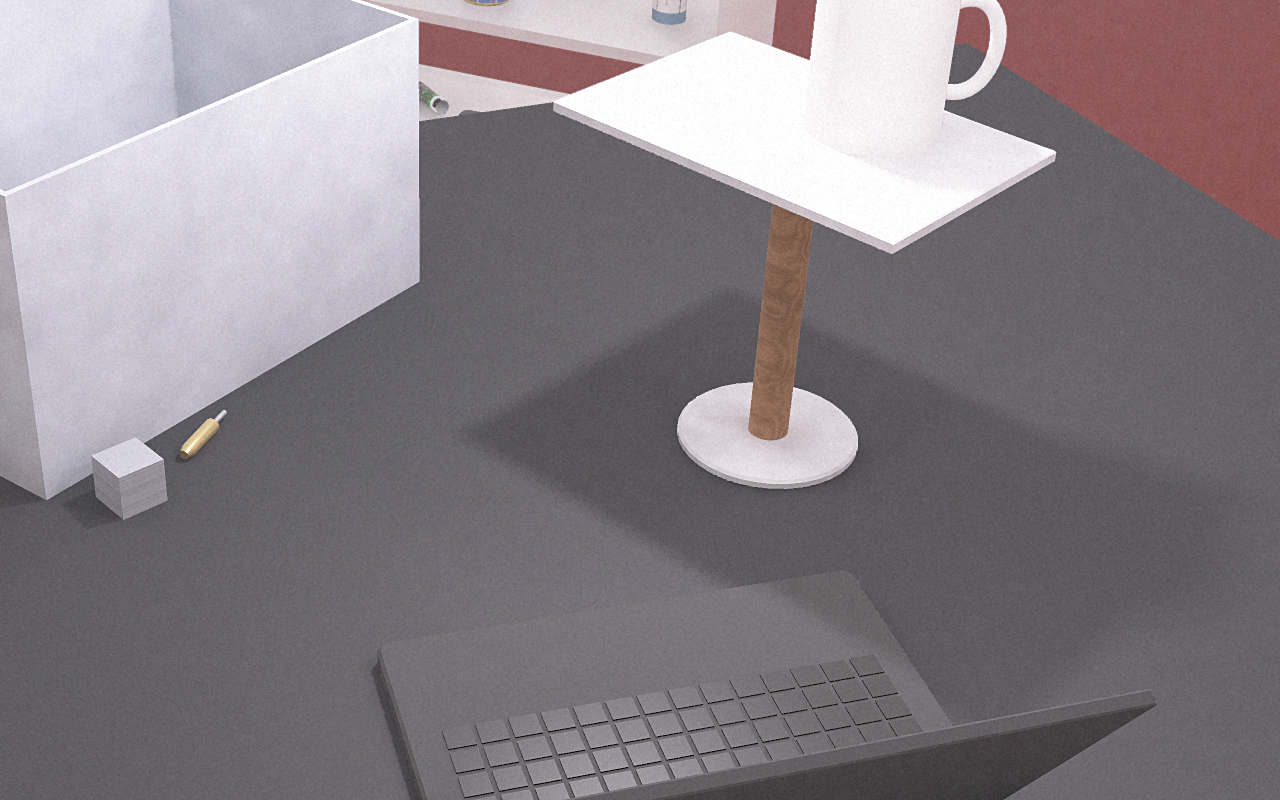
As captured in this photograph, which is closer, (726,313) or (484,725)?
(484,725)

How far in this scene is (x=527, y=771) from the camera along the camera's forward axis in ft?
3.346

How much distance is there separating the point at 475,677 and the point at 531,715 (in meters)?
0.046

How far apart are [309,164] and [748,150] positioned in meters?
0.343

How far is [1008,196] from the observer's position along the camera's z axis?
1688mm

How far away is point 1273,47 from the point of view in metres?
4.381

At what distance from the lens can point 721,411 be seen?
1.344 meters

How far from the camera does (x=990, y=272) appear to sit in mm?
1563

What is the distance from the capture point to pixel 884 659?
3.664 ft

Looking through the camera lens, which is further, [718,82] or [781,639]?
[718,82]

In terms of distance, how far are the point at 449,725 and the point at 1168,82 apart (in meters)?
3.482

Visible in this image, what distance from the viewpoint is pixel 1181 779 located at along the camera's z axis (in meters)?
1.062

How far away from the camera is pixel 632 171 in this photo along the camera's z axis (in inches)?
66.35

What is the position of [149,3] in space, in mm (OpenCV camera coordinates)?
(-391, -316, 1495)

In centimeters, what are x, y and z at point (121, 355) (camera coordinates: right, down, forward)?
(-34.1, -2.9, 123.3)

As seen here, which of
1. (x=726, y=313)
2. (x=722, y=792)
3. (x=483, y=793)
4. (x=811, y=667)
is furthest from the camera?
(x=726, y=313)

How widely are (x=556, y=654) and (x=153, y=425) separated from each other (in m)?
0.362
